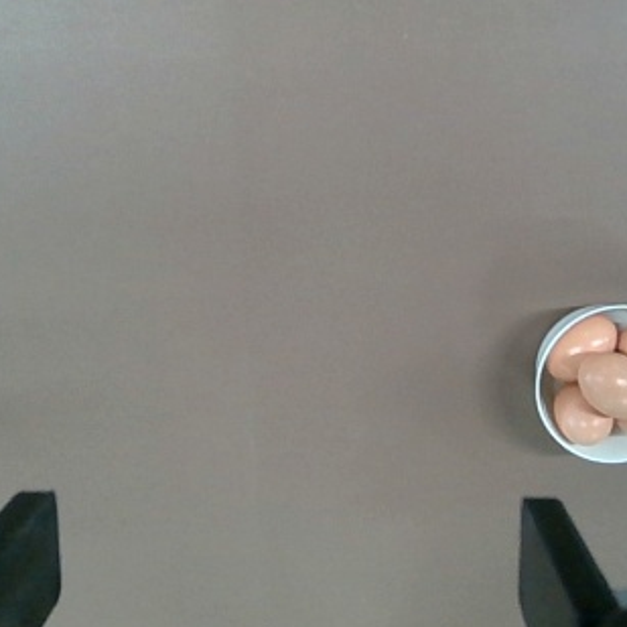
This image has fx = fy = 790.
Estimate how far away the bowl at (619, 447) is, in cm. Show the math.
Real span ≈ 11.5 cm
Edge pixels: (617, 305), (617, 463)
Span in pixels = 463 - 305 = 158 px
Distance = focal length · real span / span in pixels = 790 · 11.5 / 158 = 57.5 cm
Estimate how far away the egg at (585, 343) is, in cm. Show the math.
Real span ≈ 5.8 cm
Edge pixels: (548, 371), (613, 323)
Span in pixels = √((613 - 548)² + (371 - 323)²) = 81 px
Distance = focal length · real span / span in pixels = 790 · 5.8 / 81 = 56.6 cm
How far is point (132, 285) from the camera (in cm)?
59.1
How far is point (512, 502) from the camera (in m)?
0.62
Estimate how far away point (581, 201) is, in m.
0.58
